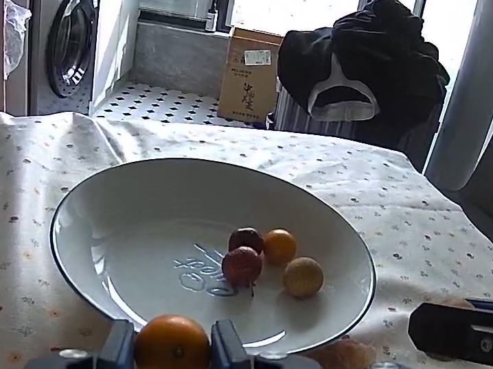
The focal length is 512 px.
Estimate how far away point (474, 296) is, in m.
0.359
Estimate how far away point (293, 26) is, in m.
2.721
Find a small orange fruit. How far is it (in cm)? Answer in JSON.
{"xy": [279, 245], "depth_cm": 34.8}
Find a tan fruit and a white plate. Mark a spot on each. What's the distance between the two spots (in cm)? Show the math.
Tan fruit: at (303, 276), depth ~ 32.1 cm
White plate: at (127, 264), depth ~ 33.0 cm
Gap across the image ~ 11.4 cm
Depth gap = 33.0 - 32.1 = 0.9 cm
Distance = sqrt(gap across the image**2 + depth gap**2) = sqrt(11.4**2 + 0.9**2) = 11.4 cm
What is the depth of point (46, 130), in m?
0.494
